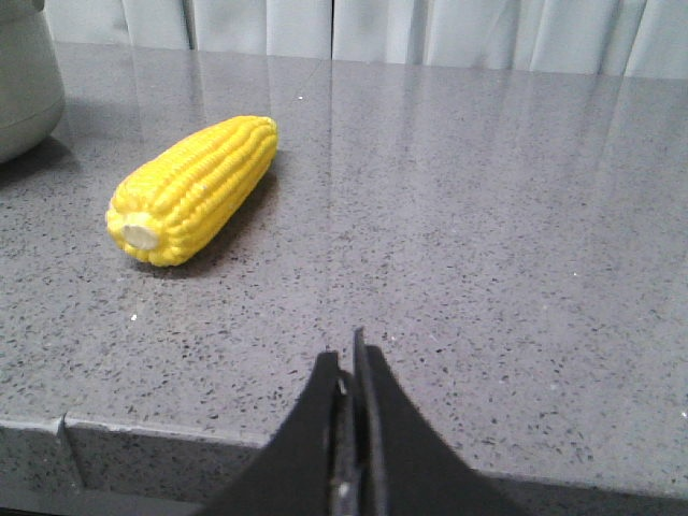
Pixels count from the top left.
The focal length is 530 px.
I'd like the distance from the camera to the spot at (127, 409). Roughly is fine. Tell me briefly. Depth: 8 inches.
I want to know how far the spot at (522, 497) is from the camera. Roughly is fine. Tell me briefly. Around 7 inches.
Which sits closer to the camera, the spot at (131, 140) or the spot at (625, 477), in this frame? Tell me briefly. The spot at (625, 477) is closest.
In this picture, how far from the camera is the spot at (526, 287)? Roughly is fine. Tell me briefly. Close to 11 inches.
How much farther from the viewer is the spot at (613, 240) than the spot at (601, 398)? Roughly is fine. Tell me briefly. Estimated 4 inches.
How far apart, point to point, are the spot at (131, 140) and the spot at (127, 409)? Roughly is fine. Tell me briefly. Around 11 inches.
